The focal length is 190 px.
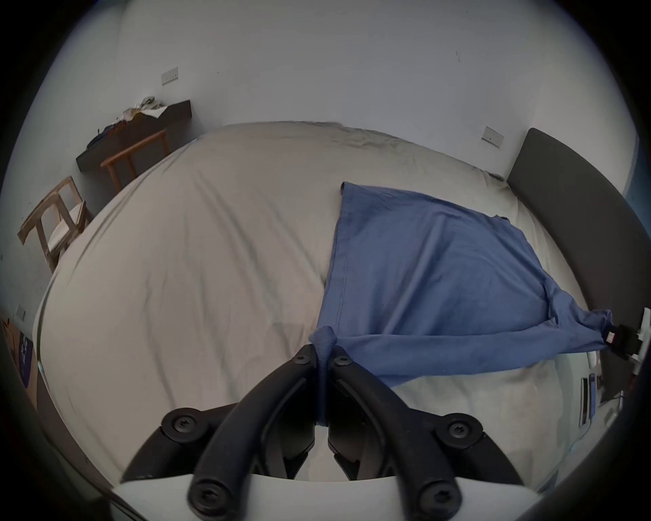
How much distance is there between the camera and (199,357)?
6.85 inches

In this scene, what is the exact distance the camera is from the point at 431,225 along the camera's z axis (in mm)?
345

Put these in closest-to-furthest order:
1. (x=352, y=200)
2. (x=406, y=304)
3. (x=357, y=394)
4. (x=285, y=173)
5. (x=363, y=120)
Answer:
1. (x=357, y=394)
2. (x=406, y=304)
3. (x=352, y=200)
4. (x=285, y=173)
5. (x=363, y=120)

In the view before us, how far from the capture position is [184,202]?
0.362 m

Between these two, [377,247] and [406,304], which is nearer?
[406,304]

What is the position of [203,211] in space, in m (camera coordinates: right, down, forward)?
(-0.254, -0.105, 0.342)

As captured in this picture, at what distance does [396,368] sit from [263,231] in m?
0.279

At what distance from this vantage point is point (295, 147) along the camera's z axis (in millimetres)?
622

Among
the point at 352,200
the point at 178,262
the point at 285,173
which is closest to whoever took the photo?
the point at 178,262

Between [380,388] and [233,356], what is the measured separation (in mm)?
183

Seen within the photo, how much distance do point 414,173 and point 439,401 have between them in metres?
0.651

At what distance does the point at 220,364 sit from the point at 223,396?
0.036 metres

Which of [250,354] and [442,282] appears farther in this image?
[442,282]

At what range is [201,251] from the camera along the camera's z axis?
0.275 metres

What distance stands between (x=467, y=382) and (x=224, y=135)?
1.211m

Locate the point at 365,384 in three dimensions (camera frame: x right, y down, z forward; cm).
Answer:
(1.6, 4.8, 6.5)

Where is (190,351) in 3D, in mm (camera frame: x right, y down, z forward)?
(-161, 107, 176)

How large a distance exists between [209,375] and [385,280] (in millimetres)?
254

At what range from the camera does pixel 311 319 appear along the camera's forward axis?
0.225m

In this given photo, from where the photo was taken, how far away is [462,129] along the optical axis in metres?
0.794

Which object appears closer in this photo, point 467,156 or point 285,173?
point 285,173

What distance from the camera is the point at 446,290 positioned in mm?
247

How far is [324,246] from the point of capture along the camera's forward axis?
0.307 meters
